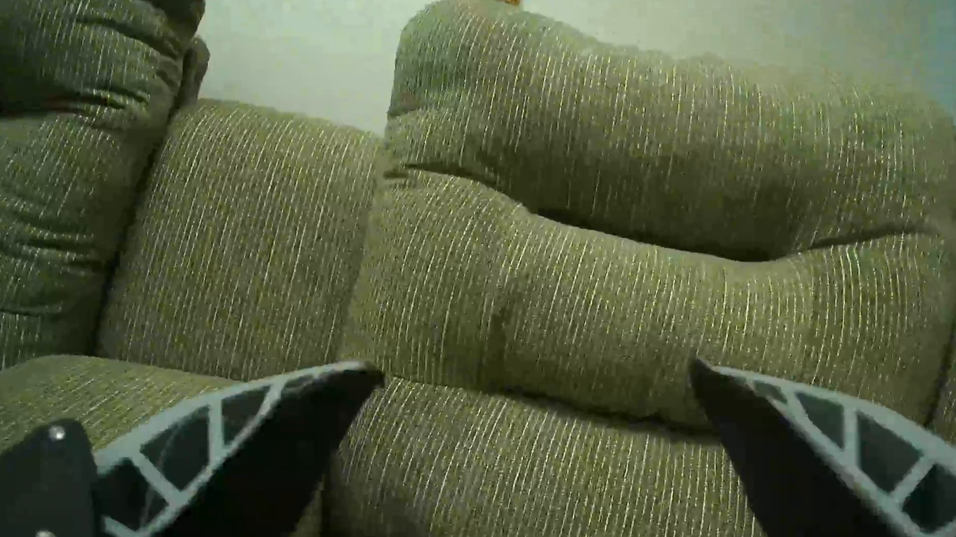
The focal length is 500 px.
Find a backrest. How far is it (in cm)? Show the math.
Pixel: (595, 214)
Opposite edges: (356, 283), (930, 402)
Apparent span = sqrt((930 - 356)^2 + (402 - 283)^2) = 586 px
Real span ≈ 61.7 cm
Depth = focal length * real span / apparent span = 500 * 61.7 / 586 = 52.6 cm
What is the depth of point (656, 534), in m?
0.436
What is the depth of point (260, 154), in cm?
62.9
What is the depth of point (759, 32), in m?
1.101
